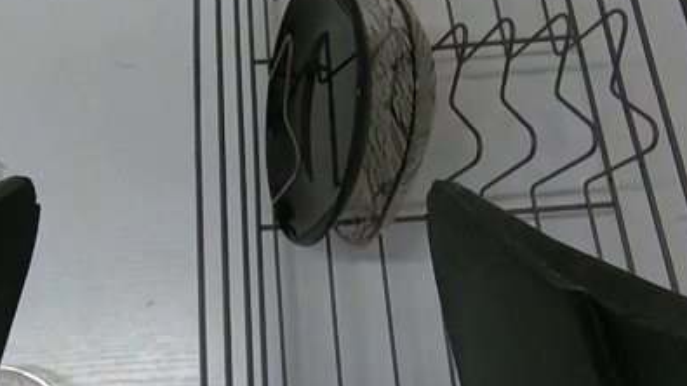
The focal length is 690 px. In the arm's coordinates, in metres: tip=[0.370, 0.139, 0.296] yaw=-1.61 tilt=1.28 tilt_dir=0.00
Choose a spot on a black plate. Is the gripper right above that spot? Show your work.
Black plate: pixel (319, 61)
Spot straight below the gripper: (308, 323)
Gap right in the image ≈ 0.014 m
Gap up in the image ≈ 0.121 m
Image right, in the arm's axes = (cos(yaw), sin(yaw)) = (cos(-1.61), sin(-1.61)) = (-0.039, -0.999)
Image up, in the arm's axes = (-sin(yaw), cos(yaw)) = (0.999, -0.039)
Move = gap right × image right + gap up × image up = 0.014 × (-0.039, -0.999) + 0.121 × (0.999, -0.039) = (0.120, -0.019) m
New position = tip + move = (0.370, 0.139) + (0.120, -0.019) = (0.490, 0.120) m
Length of the move = √(0.120² + (-0.019)²) = 0.121 m
Lined up (within 0.02 m)? 0.121 ≥ 0.02, so no
